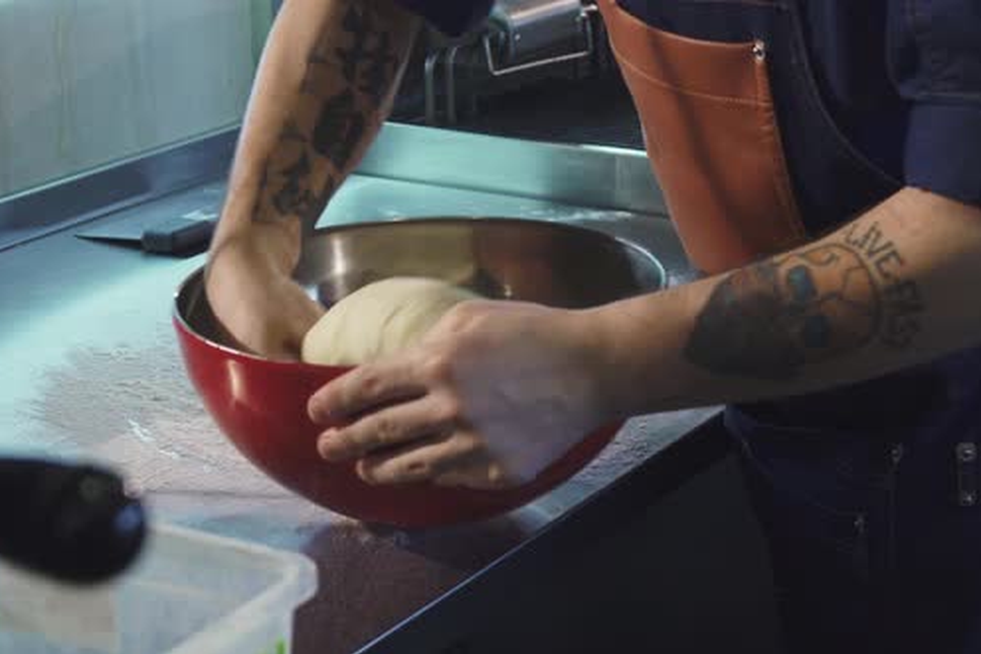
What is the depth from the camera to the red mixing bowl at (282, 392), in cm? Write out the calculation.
Edge pixels: (179, 284), (665, 284)
Physical size across the line of sight: about 36.6 cm
Size in the image = 665 - 179 = 486 px
Focal length: about 1590 px
Distance = focal length * physical size / size in the image = 1590 * 36.6 / 486 = 119.7 cm
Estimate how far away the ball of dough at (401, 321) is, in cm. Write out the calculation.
Edge pixels: (301, 359), (464, 288)
Physical size across the line of sight: about 12.1 cm
Size in the image = sqrt((464 - 301)^2 + (359 - 288)^2) = 178 px
Distance = focal length * physical size / size in the image = 1590 * 12.1 / 178 = 108.1 cm
